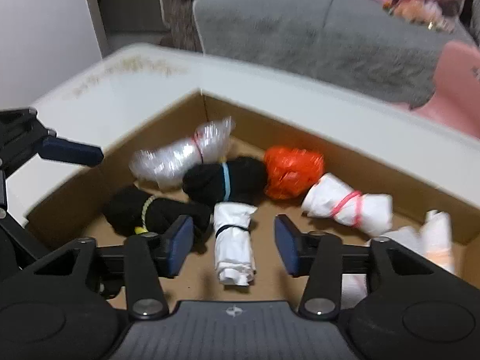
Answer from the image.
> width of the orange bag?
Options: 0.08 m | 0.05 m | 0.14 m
0.05 m
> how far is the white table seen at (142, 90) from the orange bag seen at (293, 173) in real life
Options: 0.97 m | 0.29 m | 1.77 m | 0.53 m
0.29 m
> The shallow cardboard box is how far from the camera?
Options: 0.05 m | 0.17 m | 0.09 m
0.17 m
